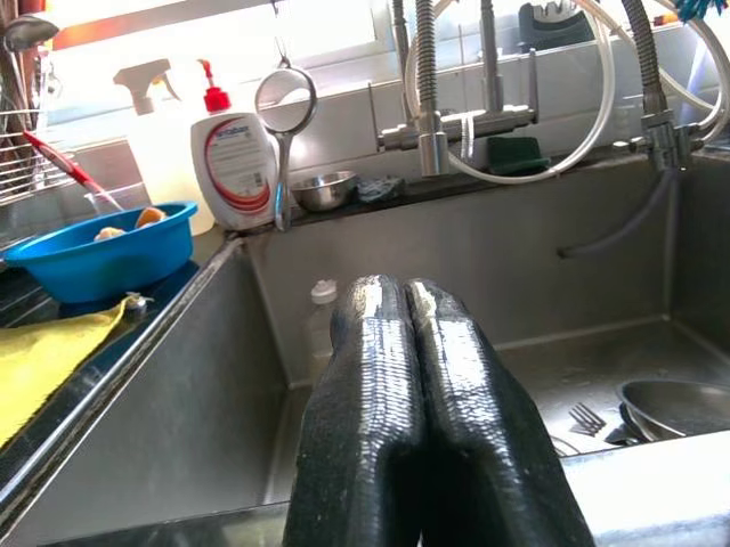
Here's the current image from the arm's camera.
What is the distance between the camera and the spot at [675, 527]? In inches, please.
That's 4.8 inches.
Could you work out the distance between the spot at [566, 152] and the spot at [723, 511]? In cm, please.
Around 52.9 centimetres.
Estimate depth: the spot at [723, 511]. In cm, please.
Close to 12.3 centimetres.
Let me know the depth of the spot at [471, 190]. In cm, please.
Its depth is about 53.1 centimetres.
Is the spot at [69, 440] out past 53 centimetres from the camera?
No.
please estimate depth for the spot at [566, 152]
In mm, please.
The depth is 579 millimetres.
